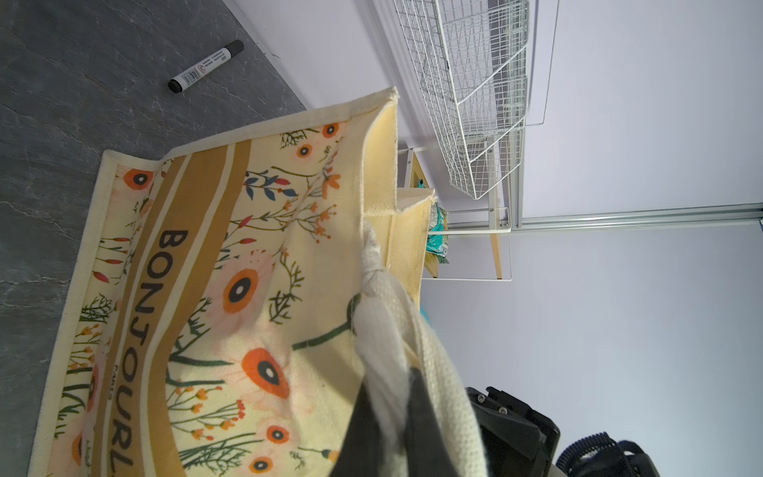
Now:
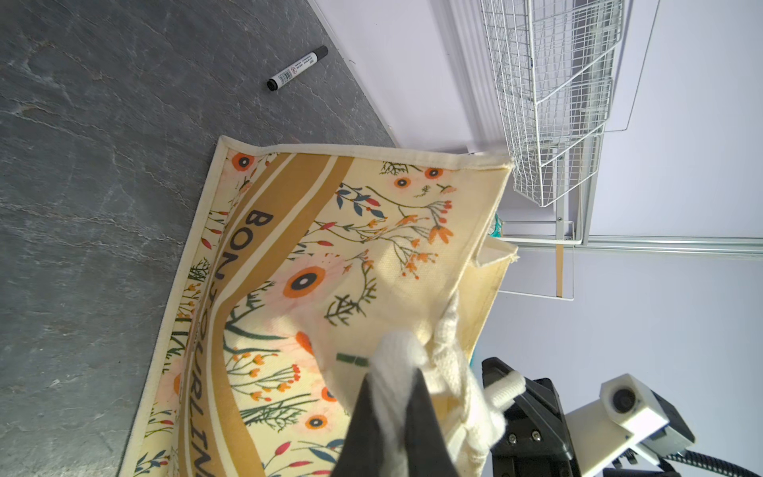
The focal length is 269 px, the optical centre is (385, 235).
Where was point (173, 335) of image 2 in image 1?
[66, 391]
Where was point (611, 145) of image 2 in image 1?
[533, 137]
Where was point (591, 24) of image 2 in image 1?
[504, 26]
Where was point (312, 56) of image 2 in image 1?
[225, 52]
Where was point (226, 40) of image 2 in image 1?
[105, 35]
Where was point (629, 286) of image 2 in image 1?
[557, 262]
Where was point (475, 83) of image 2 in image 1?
[405, 79]
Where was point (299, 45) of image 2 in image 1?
[207, 39]
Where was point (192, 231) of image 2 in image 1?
[78, 265]
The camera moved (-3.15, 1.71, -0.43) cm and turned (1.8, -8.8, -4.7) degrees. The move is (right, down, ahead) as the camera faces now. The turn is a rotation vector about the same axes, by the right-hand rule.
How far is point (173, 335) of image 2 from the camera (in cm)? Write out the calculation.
Match in image 1: (66, 391)
Lens distortion: small, but non-square pixels can throw off triangulation
Estimated depth ≈ 27.2 cm
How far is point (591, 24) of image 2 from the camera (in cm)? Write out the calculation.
Match in image 1: (504, 26)
Lens distortion: small, but non-square pixels can throw off triangulation
Estimated depth ≈ 35.6 cm
